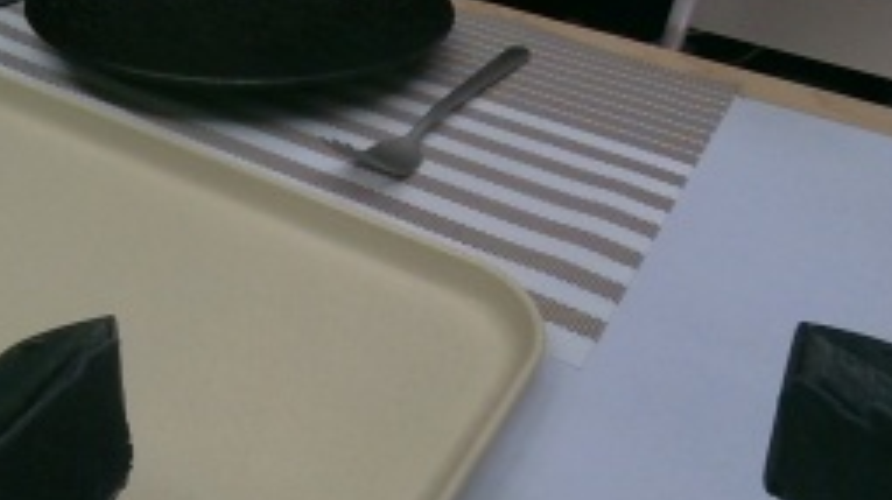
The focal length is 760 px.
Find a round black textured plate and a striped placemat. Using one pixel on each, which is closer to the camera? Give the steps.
Round black textured plate: pixel (197, 12), depth ≈ 39.6 cm
Striped placemat: pixel (547, 183), depth ≈ 30.6 cm
Comparison: 30.6 < 39.6
Closer to the camera: striped placemat
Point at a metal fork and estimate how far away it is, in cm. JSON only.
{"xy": [393, 155], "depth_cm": 31.0}
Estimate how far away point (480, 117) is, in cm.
34.7
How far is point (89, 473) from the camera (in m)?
0.08
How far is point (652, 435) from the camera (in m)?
0.21
